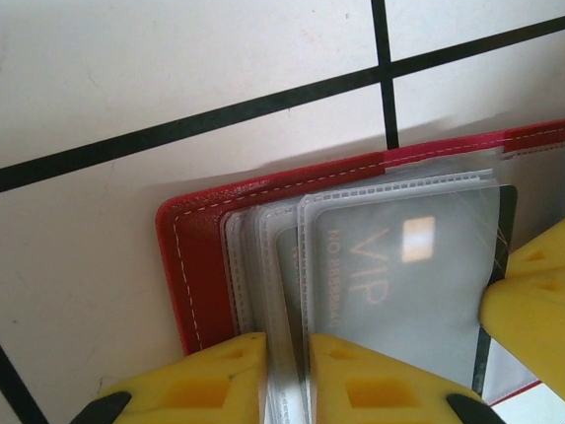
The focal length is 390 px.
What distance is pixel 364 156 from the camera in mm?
99

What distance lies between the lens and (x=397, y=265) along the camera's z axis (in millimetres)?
98

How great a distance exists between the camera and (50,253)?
0.074 m

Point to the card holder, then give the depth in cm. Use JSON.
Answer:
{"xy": [193, 266], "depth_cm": 8.5}

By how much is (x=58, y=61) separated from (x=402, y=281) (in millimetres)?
89

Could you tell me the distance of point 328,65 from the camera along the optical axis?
8.9cm

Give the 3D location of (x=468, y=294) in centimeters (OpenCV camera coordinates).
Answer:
(5.2, 2.3, 10.9)

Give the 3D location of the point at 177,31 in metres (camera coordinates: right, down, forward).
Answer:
(-0.020, -0.034, 0.073)

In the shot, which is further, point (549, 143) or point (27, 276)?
point (549, 143)

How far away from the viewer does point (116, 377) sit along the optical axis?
0.284 ft

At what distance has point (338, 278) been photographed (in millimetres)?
93

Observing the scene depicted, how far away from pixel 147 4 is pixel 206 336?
69 millimetres

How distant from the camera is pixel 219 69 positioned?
7.8 cm

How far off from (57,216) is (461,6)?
0.108 meters

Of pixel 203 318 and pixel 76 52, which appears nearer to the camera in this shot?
pixel 76 52

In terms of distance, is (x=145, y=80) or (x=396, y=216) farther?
(x=396, y=216)

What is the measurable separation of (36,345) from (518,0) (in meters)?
0.148

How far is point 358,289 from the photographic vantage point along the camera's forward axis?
9.6 cm
